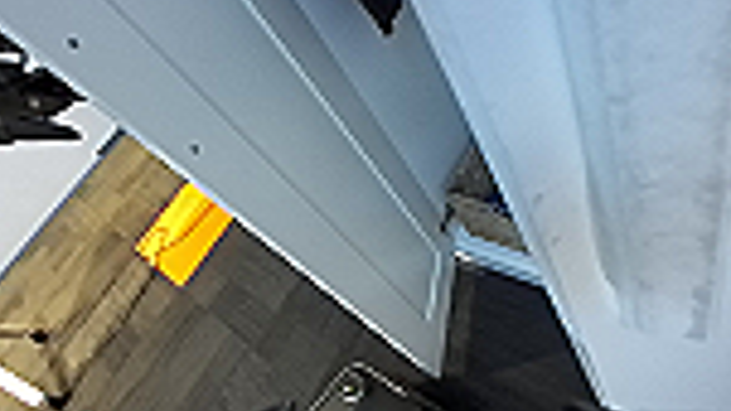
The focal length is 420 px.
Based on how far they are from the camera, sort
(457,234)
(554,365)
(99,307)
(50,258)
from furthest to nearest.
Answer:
(50,258) → (99,307) → (457,234) → (554,365)

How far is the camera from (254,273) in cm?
172.2

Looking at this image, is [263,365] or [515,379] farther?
[263,365]

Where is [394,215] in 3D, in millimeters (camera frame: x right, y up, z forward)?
(72, -24, 1046)

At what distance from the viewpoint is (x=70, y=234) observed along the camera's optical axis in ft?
9.312

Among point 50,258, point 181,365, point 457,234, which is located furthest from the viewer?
point 50,258

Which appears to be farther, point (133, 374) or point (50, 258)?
point (50, 258)

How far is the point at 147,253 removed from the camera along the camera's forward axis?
85.32 inches

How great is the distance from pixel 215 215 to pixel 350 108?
1.397 metres

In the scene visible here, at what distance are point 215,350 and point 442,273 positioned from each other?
0.936 m

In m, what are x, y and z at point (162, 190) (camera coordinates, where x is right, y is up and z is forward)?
(-1.231, 0.088, 2.546)

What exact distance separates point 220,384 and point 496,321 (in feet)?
3.245

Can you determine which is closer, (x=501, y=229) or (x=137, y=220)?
(x=501, y=229)

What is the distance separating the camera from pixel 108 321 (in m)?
2.035

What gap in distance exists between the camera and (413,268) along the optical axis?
1161mm

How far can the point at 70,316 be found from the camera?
223.6cm

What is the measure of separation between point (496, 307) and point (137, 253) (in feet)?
6.326

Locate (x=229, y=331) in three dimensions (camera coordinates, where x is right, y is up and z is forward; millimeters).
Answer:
(-520, -484, 1604)

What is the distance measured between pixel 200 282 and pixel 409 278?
1123mm

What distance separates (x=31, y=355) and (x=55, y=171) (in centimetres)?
104.8

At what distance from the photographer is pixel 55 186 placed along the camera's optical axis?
75.45 inches

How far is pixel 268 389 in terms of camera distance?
1374 mm

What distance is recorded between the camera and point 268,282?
1.651 m
